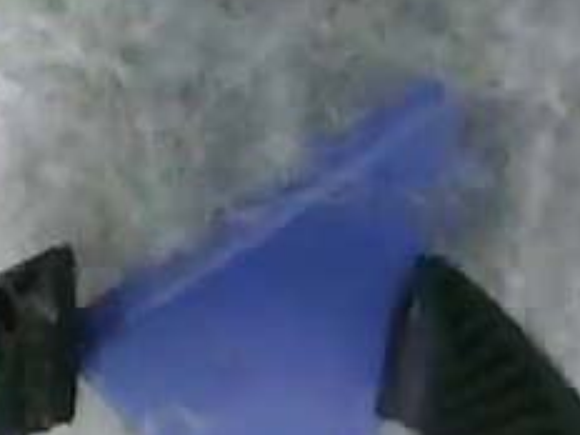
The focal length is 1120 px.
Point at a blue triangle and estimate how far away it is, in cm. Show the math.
Pixel: (241, 351)
Edge pixels: (127, 281), (383, 358)
Size in the image = √((383 - 127)² + (358 - 281)²) = 267 px
True size ≈ 2.8 cm
Distance from the camera = focal length × true size / size in the image = 1120 × 2.8 / 267 = 11.7 cm
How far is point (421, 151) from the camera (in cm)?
11.8
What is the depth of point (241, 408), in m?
0.120
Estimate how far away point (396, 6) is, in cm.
11.8
